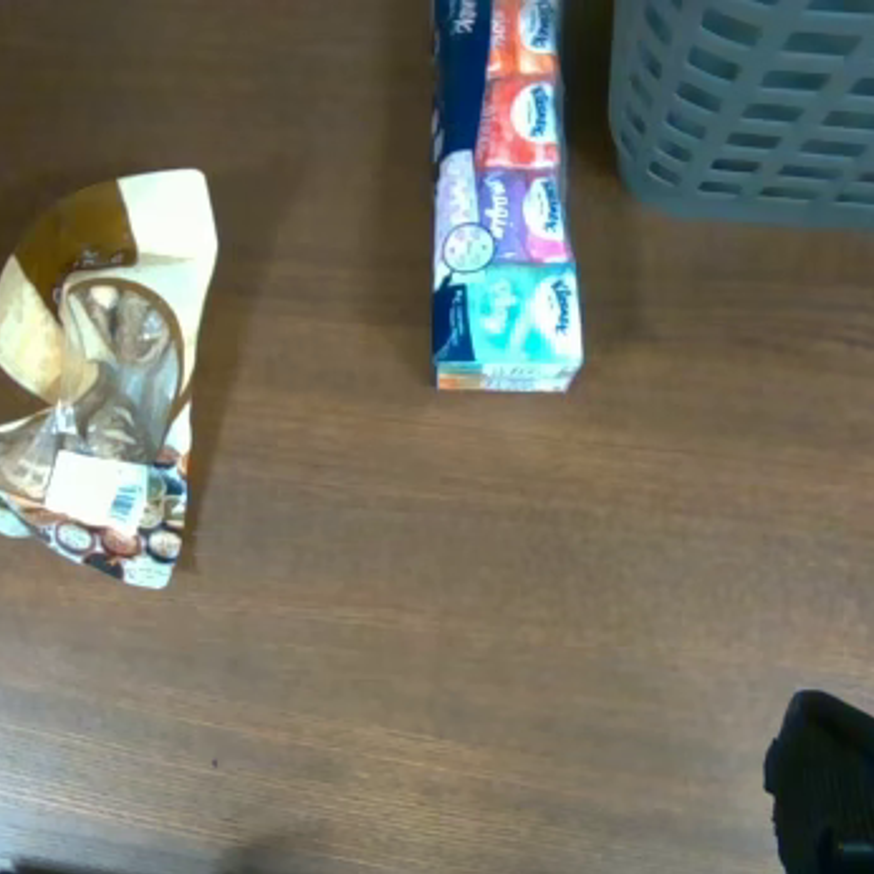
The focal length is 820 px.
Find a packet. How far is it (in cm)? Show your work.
Pixel: (69, 478)
Opposite edges: (25, 536), (161, 172)
Size in the image = √((161 − 25)² + (536 − 172)²) = 389 px
Actual size ≈ 20.0 cm
Depth = focal length × actual size / size in the image = 820 × 20.0 / 389 = 42.2 cm
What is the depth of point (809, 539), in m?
0.420
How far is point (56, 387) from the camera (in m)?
0.421
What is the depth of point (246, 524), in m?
0.445
